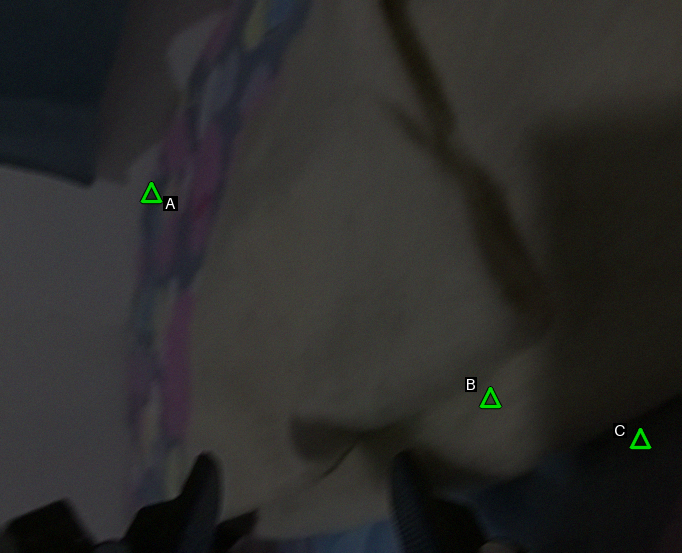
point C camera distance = 7.9 centimeters
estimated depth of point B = 11.3 centimeters
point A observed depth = 91.4 centimeters
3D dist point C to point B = 4.1 centimeters
